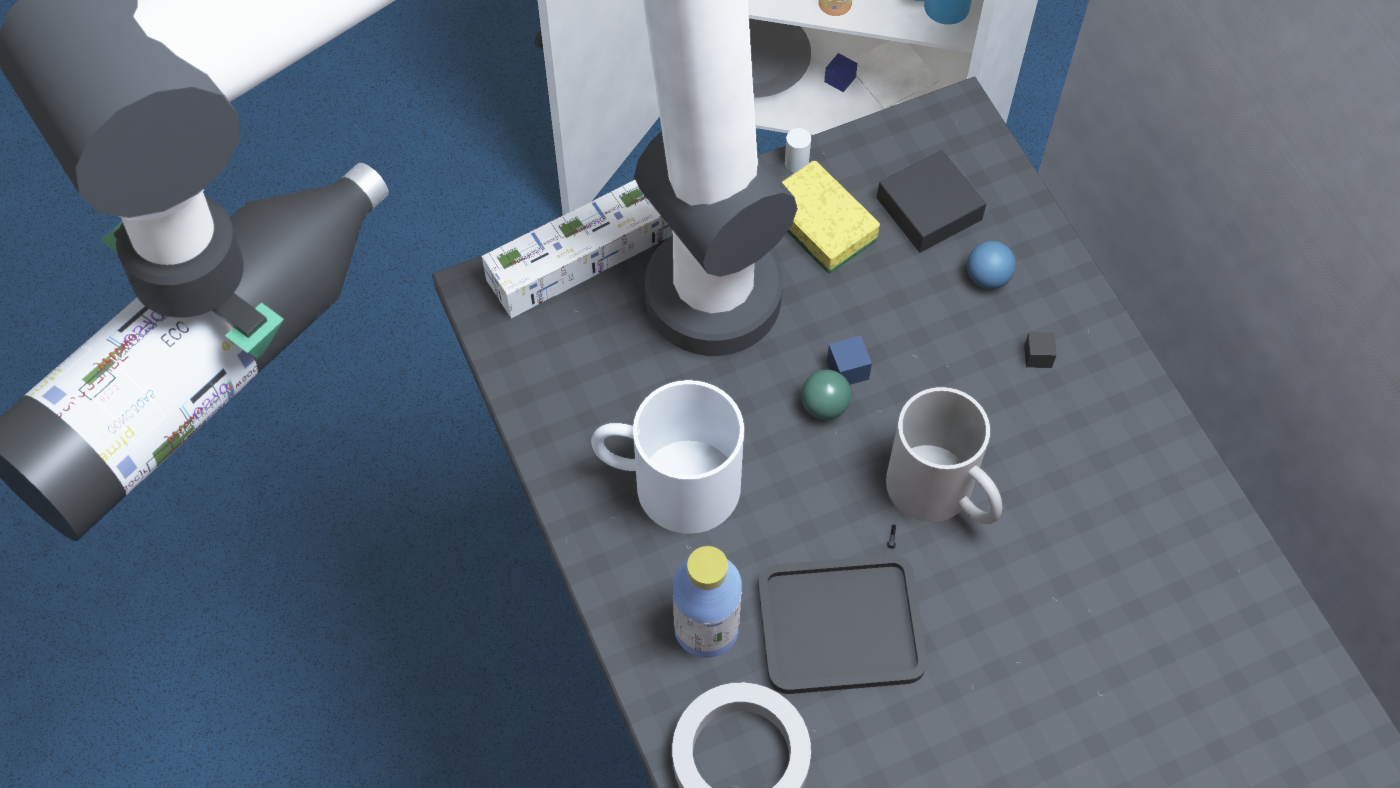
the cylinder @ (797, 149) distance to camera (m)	1.60
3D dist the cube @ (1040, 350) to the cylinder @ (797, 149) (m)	0.29
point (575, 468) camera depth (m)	1.49
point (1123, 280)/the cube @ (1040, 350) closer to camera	cube @ (1040, 350)
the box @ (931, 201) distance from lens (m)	1.59
